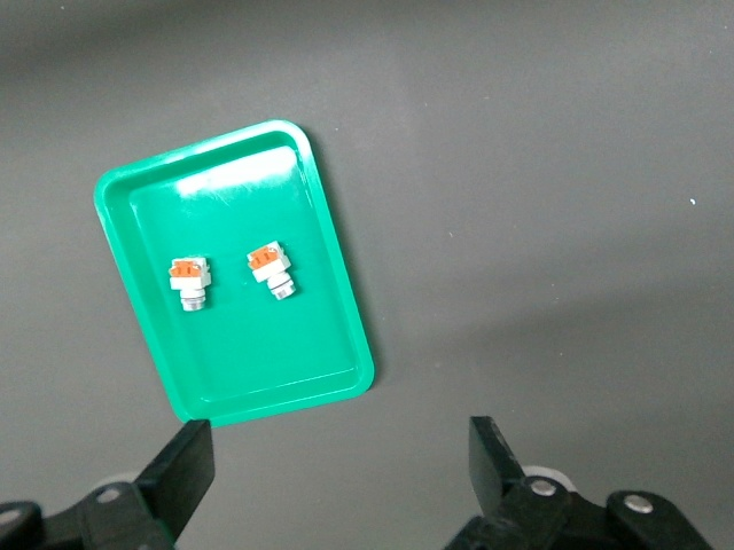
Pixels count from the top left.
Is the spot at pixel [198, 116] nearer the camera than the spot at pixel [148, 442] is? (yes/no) yes
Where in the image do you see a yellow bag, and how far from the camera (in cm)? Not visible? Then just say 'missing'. missing
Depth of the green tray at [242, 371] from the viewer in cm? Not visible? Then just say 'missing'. 57.2
